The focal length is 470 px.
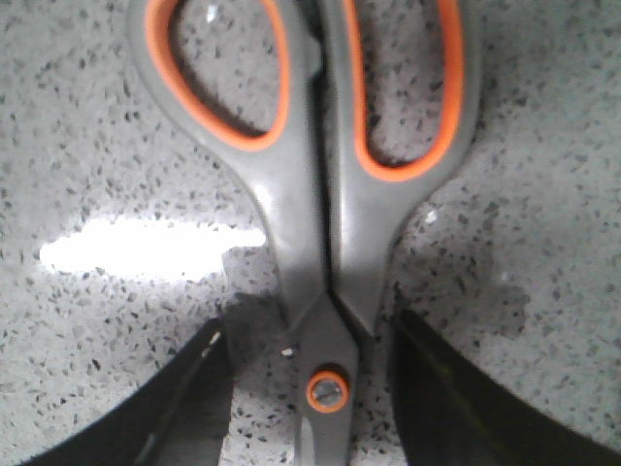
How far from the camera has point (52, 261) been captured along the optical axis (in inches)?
4.93

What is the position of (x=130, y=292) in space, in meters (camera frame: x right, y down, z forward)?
(-0.049, 0.018, 0.126)

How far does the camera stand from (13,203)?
0.123 metres

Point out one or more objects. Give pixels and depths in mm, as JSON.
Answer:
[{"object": "speckled counter", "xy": [97, 126], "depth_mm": 120}]

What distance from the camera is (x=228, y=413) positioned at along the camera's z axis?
0.109 meters

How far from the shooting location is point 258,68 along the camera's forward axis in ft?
0.381

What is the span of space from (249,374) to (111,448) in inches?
2.51

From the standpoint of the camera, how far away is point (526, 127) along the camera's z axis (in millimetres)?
118

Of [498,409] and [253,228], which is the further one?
[253,228]

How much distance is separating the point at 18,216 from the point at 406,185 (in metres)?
0.099

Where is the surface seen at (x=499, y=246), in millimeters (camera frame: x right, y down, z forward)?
(47, 6, 122)

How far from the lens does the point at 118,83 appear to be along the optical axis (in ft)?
0.389

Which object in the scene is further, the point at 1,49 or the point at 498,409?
the point at 1,49

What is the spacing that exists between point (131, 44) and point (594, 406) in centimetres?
14.8

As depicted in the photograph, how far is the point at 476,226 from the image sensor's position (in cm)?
12.1

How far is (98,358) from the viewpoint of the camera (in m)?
0.129

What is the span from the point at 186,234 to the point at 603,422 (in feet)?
0.398
